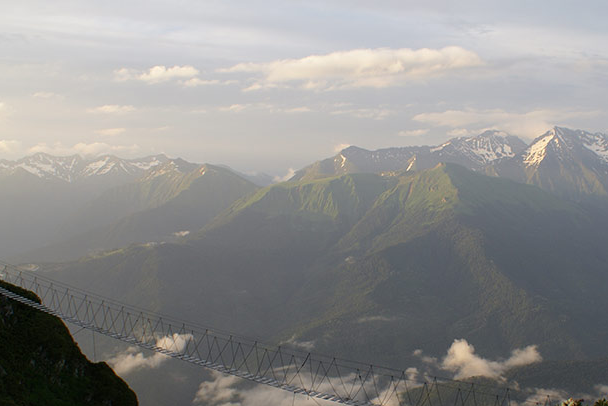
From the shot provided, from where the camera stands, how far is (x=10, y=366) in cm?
3474

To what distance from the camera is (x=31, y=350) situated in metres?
36.9

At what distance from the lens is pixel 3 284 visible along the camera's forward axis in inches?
1659

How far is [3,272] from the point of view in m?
65.7

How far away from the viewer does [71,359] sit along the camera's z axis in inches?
1533

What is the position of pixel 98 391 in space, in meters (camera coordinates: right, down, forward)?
(-14.08, 13.15, 38.73)

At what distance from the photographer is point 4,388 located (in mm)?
32192

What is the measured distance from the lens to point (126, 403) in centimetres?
4008

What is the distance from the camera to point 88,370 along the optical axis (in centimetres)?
4012

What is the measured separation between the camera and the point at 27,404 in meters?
33.4
